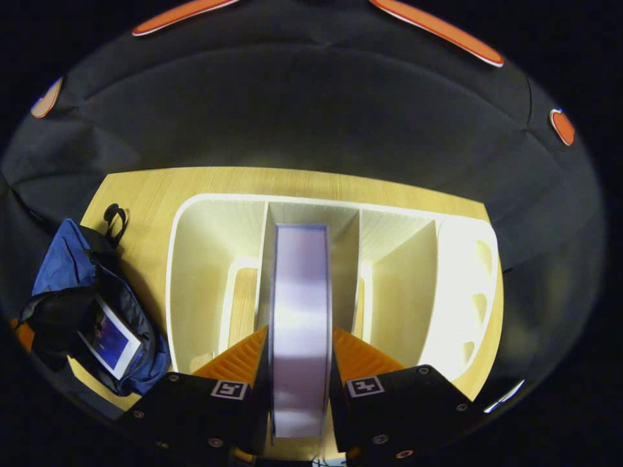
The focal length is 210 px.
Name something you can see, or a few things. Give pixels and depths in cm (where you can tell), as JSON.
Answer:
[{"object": "schoolbag", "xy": [69, 266]}, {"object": "bookshelf", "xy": [199, 273], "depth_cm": 22.7}]

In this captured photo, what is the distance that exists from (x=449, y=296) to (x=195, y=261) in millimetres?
291

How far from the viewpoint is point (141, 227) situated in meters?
0.331

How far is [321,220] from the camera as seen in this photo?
0.205 m

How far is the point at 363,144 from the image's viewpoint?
11.71 inches

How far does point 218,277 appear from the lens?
28.6 cm

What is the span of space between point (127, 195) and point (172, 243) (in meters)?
0.388

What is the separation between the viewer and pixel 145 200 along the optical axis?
1.167 ft

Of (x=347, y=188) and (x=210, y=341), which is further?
(x=347, y=188)

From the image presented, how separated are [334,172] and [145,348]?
0.536 metres

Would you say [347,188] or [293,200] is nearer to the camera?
[293,200]

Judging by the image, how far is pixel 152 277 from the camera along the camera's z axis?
0.296 m

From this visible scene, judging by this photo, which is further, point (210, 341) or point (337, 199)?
point (337, 199)

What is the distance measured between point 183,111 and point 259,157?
182 millimetres

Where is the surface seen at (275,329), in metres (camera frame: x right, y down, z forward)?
(-0.019, 0.061, 0.103)

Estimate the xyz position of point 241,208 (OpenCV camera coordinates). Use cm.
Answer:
(-6.6, -2.7, 18.9)

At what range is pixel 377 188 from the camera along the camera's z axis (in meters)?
0.432

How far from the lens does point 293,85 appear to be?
182 millimetres
